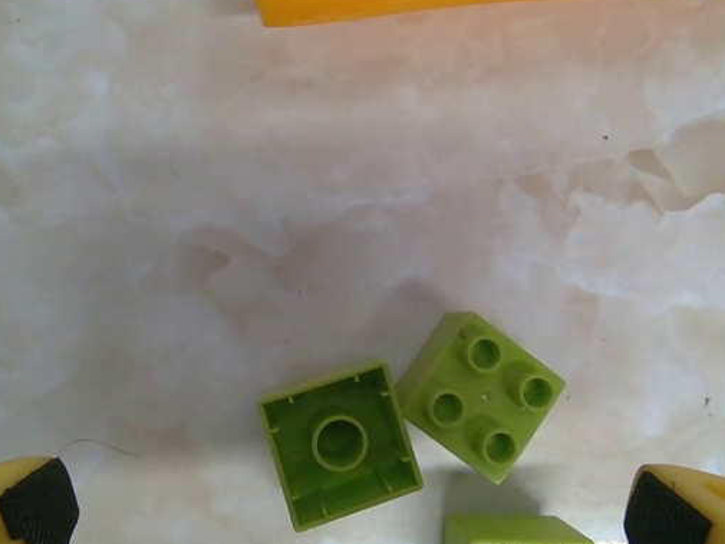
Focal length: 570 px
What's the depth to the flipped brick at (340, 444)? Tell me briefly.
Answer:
Roughly 5.5 inches from the viewpoint.
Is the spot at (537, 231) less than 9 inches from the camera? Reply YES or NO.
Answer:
YES
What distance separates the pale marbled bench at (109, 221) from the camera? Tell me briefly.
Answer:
Close to 5.8 inches.
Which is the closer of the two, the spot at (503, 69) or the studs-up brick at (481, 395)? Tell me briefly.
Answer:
The studs-up brick at (481, 395), it seems.
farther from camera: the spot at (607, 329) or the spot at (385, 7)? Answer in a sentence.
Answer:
The spot at (607, 329) is the farther one.
